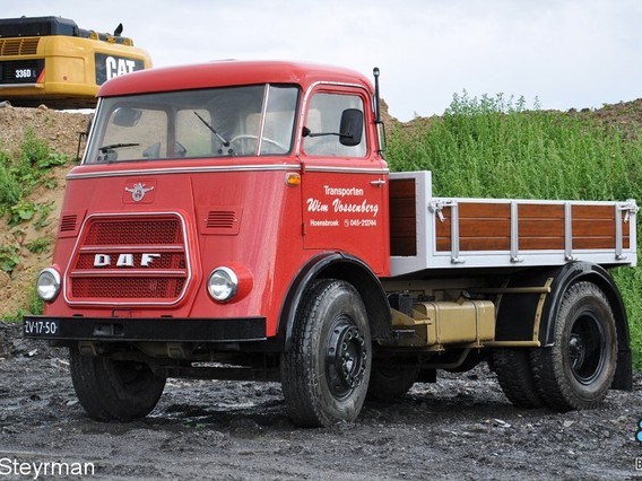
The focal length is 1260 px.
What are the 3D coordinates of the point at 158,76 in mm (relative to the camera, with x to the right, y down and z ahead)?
(-1321, -1340, 10290)

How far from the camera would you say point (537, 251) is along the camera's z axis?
11.7 metres

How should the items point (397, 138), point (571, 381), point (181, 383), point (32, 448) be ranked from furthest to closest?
point (397, 138)
point (181, 383)
point (571, 381)
point (32, 448)

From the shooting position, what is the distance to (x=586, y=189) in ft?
67.5

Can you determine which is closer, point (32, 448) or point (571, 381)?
point (32, 448)

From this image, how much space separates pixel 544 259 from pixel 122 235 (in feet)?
13.6

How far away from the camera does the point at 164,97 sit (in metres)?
10.3

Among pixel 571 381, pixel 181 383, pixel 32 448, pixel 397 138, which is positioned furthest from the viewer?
pixel 397 138

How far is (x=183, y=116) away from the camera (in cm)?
1006

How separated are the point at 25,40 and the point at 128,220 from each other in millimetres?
17554

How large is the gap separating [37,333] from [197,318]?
62.0 inches

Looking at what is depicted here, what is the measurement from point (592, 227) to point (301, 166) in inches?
159

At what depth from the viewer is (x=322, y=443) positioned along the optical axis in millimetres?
9016

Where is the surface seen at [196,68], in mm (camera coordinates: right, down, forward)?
(-1002, -1383, 10130)

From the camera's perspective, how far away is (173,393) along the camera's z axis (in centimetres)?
1311

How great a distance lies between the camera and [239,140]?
31.9 ft

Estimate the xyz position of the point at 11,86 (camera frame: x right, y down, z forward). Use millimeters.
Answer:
(-6484, -3237, 26531)

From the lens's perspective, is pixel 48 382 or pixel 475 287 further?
pixel 48 382

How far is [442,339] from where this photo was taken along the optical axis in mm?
10879

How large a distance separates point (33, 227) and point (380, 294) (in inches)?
565

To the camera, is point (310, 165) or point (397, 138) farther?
point (397, 138)

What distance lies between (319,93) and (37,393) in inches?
201

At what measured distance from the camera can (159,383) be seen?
35.9 feet
